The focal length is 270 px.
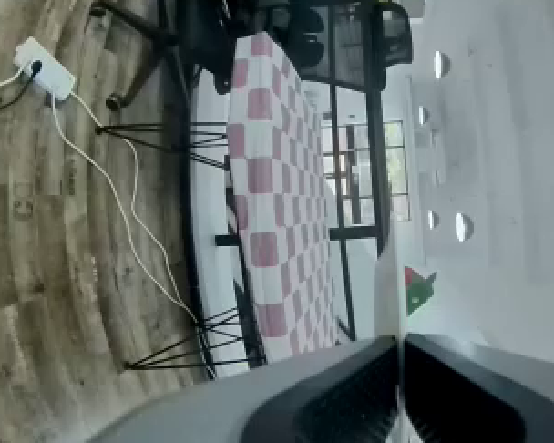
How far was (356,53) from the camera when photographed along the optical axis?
3.763 ft

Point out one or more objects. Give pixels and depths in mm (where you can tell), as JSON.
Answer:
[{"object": "plate", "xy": [396, 309]}, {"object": "checked table", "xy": [277, 197], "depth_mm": 789}]

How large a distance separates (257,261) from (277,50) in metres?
0.62

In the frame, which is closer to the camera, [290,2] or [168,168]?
[290,2]

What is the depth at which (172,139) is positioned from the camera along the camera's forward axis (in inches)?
60.39

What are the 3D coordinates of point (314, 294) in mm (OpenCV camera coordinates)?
(131, 276, 1036)

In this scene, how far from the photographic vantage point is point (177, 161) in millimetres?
1579

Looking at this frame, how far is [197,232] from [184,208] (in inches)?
5.71

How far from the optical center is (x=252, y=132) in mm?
738

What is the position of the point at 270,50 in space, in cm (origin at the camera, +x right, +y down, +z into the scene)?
(-4.7, -48.4, 73.9)

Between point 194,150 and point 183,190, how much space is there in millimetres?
225

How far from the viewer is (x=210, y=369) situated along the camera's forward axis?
1637 millimetres

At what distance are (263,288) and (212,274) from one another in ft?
3.21

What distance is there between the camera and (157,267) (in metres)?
1.42

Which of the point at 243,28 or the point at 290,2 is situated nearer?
the point at 243,28

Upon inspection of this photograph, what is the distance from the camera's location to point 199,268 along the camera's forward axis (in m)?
1.59

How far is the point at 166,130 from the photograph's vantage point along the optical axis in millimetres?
1493

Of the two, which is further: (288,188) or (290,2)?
(290,2)
